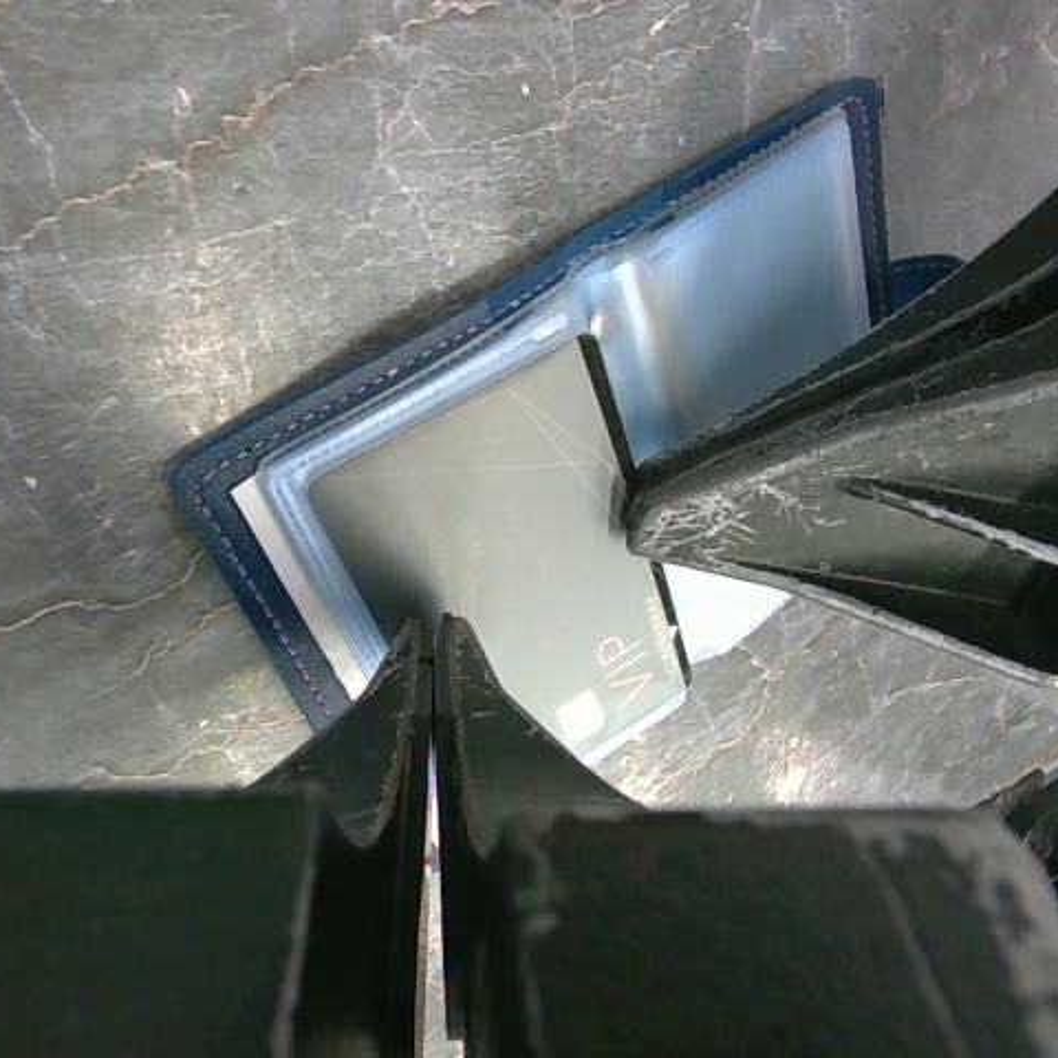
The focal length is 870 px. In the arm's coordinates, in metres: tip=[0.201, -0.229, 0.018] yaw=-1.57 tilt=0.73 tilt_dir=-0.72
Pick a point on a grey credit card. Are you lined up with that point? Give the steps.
Grey credit card: at (499, 519)
Spot straight below the gripper: (399, 619)
Offset right in the image ≈ 0.015 m
Offset up in the image ≈ 0.019 m
Image right, in the arm's axes = (cos(yaw), sin(yaw)) = (cos(-1.57), sin(-1.57)) = (0.001, -1.000)
Image up, in the arm's axes = (-sin(yaw), cos(yaw)) = (1.000, 0.001)
Move = offset right * image right + offset up * image up = 0.015 * (0.001, -1.000) + 0.019 * (1.000, 0.001) = (0.019, -0.015) m
Target = tip + move = (0.201, -0.229) + (0.019, -0.015) = (0.220, -0.244) m
Distance to move = sqrt(0.019^2 + (-0.015)^2) = 0.024 m
Lined up (within 0.02 m)? 0.024 >= 0.02, so no
